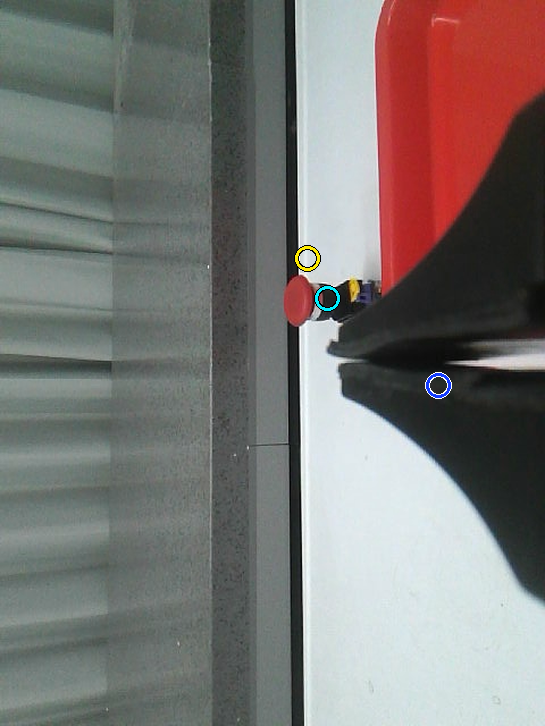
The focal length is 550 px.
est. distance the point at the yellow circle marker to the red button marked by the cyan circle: 0.156 meters.
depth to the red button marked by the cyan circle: 0.420 meters.
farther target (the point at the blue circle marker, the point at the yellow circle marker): The point at the yellow circle marker.
